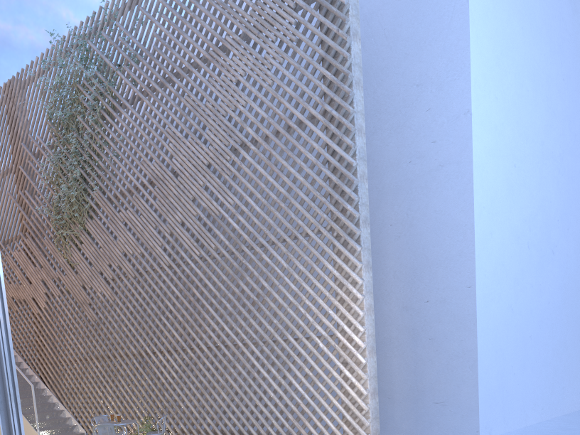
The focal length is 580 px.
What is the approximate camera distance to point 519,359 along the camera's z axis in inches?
199

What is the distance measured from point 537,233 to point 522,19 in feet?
5.54

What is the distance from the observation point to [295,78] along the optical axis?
189 inches

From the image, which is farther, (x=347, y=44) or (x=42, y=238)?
(x=42, y=238)

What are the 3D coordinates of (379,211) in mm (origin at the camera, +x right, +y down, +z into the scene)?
(776, -30, 5441)

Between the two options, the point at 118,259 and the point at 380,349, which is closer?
the point at 380,349

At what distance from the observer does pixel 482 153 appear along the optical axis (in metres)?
5.01

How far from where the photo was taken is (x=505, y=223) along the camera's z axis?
514 cm

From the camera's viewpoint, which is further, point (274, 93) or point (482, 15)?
point (482, 15)

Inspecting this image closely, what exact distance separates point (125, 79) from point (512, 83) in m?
3.36

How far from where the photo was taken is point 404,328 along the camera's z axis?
5086 millimetres

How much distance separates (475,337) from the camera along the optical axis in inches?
181

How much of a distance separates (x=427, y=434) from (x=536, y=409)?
1173mm

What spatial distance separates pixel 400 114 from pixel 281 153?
45.3 inches

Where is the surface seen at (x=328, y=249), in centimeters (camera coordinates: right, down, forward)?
(28, 23, 442)

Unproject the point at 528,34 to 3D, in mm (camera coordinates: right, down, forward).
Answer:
(1978, -1401, 5812)

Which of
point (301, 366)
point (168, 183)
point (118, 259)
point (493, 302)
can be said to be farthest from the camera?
point (118, 259)

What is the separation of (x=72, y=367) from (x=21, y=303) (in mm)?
1477

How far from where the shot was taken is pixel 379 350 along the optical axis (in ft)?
17.2

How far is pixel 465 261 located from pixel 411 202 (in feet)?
2.35

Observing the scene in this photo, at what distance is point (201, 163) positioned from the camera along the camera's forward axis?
536 cm

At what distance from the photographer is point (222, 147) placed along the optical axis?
5.21m

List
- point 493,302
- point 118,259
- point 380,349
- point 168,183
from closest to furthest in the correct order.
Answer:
1. point 493,302
2. point 380,349
3. point 168,183
4. point 118,259
